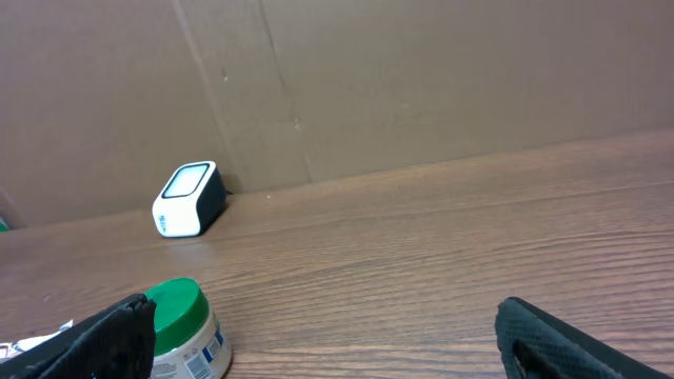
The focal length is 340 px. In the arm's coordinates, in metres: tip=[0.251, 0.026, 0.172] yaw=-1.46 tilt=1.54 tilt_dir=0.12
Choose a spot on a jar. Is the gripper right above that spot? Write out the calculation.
Jar: at (193, 351)
Spot straight below the gripper: below the picture
Error right in the picture ≈ -0.150 m
Error up in the picture ≈ 0.119 m
Picture right, in the arm's axes = (cos(yaw), sin(yaw)) = (cos(-1.46), sin(-1.46)) = (0.111, -0.994)
Picture up, in the arm's axes = (-sin(yaw), cos(yaw)) = (0.994, 0.111)
Move = error right · picture right + error up · picture up = -0.150 · (0.111, -0.994) + 0.119 · (0.994, 0.111) = (0.102, 0.162) m
Target = tip + move = (0.251, 0.026) + (0.102, 0.162) = (0.353, 0.188) m
Length of the move = √(0.102² + 0.162²) = 0.191 m
Lined up (within 0.02 m)? 0.191 ≥ 0.02, so no
